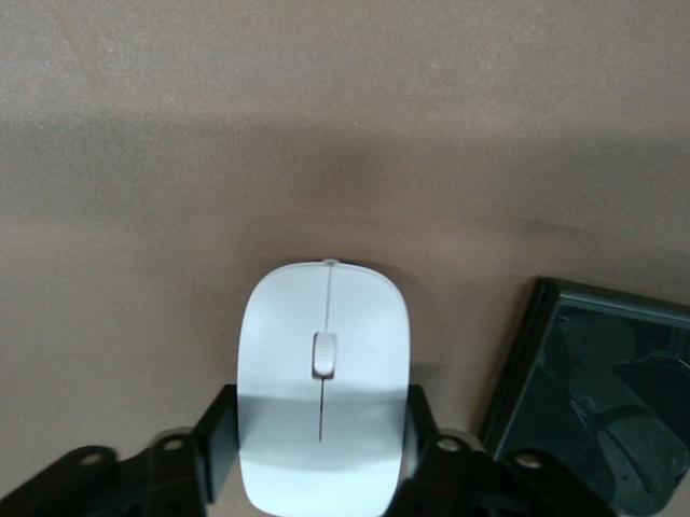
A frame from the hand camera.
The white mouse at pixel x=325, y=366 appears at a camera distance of 0.134 m.
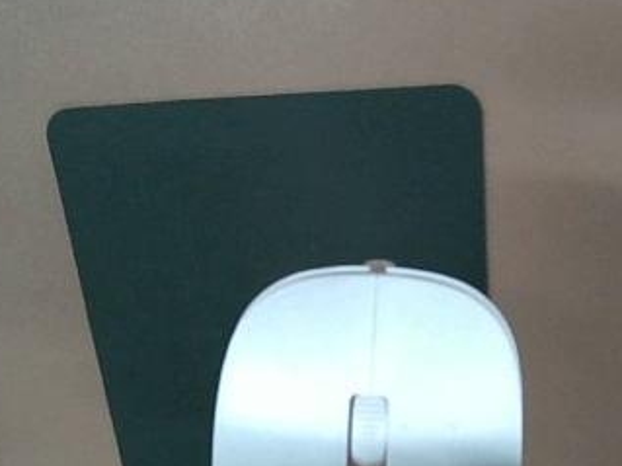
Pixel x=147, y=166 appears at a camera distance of 0.298 m.
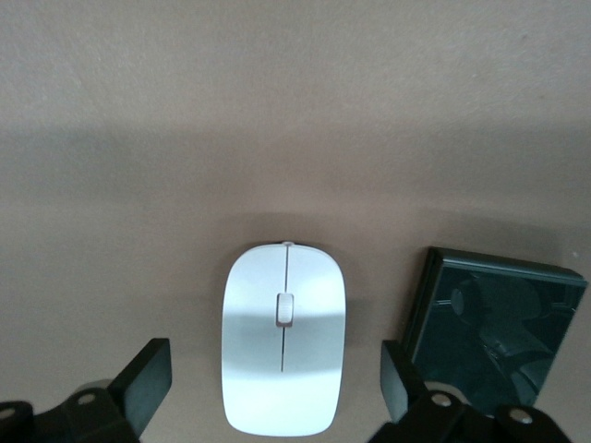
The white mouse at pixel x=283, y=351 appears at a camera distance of 0.160 m.
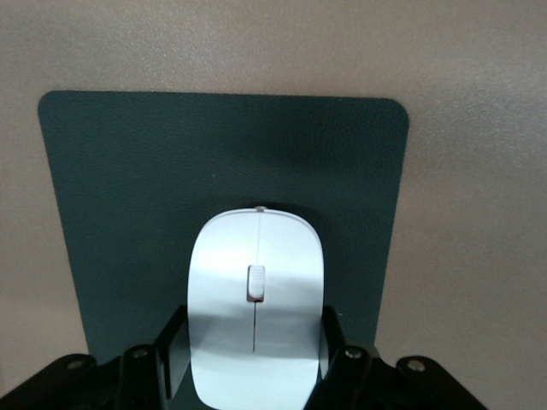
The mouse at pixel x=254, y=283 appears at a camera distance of 0.135 m.
